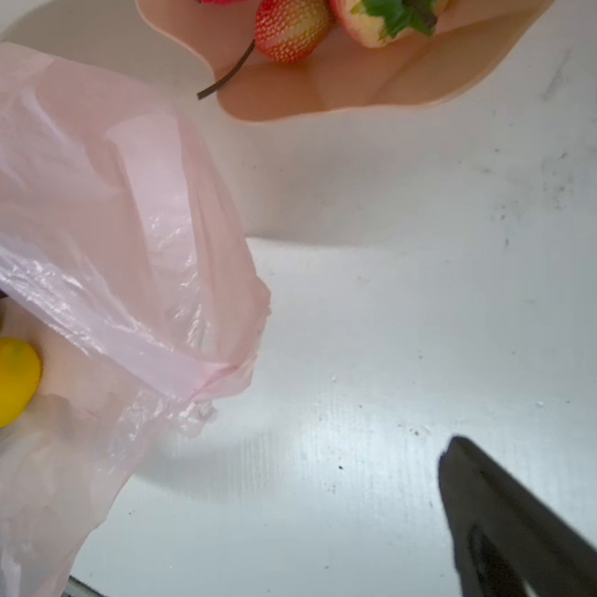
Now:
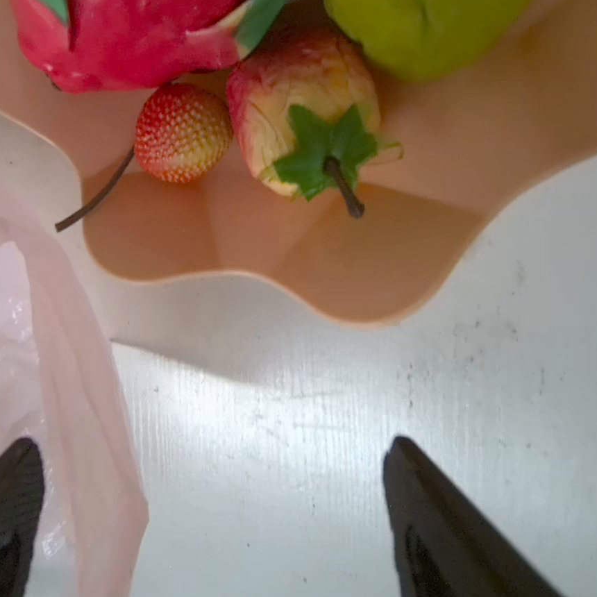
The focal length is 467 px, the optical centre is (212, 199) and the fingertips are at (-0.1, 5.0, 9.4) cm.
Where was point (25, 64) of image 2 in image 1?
out of view
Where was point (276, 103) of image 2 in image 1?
out of view
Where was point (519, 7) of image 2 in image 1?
out of view
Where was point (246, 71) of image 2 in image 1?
out of view
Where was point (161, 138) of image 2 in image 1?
[275, 17]
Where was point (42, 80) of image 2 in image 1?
out of view
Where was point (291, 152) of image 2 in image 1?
out of view
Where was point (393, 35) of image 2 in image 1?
out of view
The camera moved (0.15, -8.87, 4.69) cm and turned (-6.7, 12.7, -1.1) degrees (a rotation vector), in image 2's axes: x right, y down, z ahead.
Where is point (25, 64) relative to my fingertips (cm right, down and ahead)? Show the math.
In image 1: out of view, so can't triangulate
Depth ≈ 19.3 cm
Right of the camera ≈ -7.8 cm
Down from the camera ≈ -5.3 cm
Offset = (right, down, depth) - fingertips = (-7.8, -5.3, 19.3) - (-0.1, 5.0, 9.4) = (-7.7, -10.3, 9.9) cm
Between the fingers? no
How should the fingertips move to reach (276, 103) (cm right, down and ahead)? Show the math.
In image 1: out of view, so can't triangulate
Depth ≈ 14.4 cm
Right of the camera ≈ 2.0 cm
Down from the camera ≈ -2.8 cm
Offset = (right, down, depth) - fingertips = (2.0, -2.8, 14.4) - (-0.1, 5.0, 9.4) = (2.1, -7.8, 5.0) cm
Between the fingers? no
